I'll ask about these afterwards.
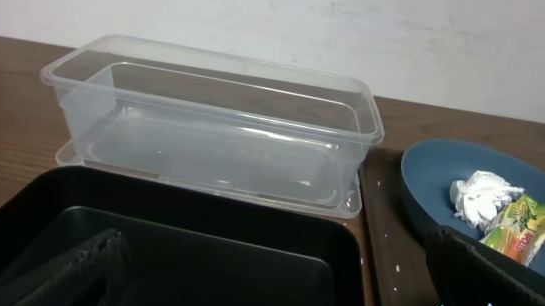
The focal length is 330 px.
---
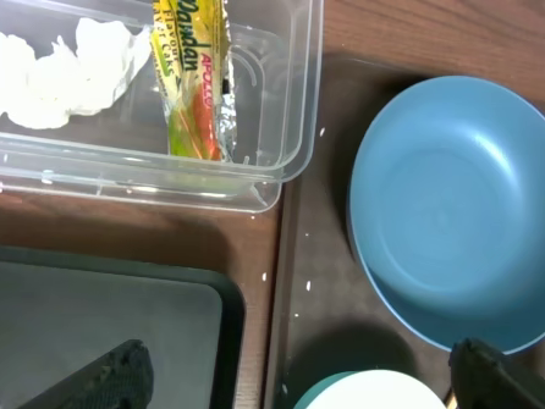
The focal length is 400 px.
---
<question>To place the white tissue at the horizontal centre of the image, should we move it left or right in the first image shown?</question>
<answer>Left.</answer>
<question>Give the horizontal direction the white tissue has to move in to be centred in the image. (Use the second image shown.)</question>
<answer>Right.</answer>
